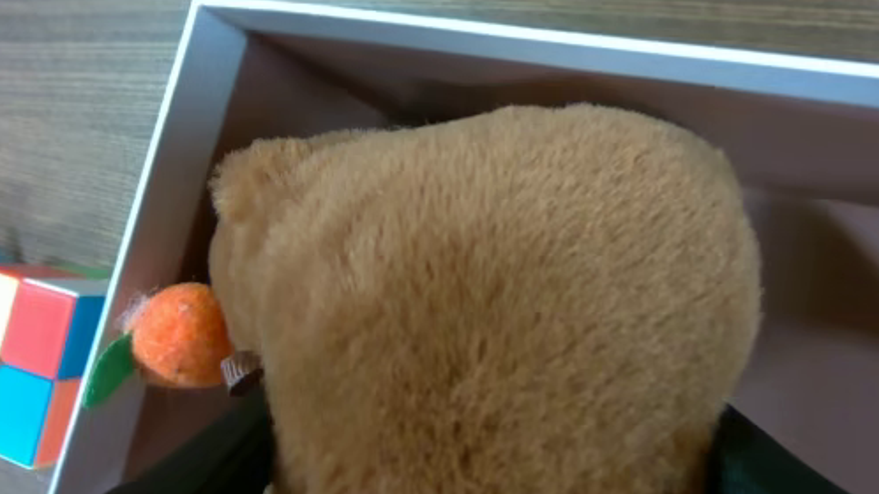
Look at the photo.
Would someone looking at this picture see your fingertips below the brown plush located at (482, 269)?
yes
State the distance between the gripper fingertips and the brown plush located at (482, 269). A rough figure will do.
4 centimeters
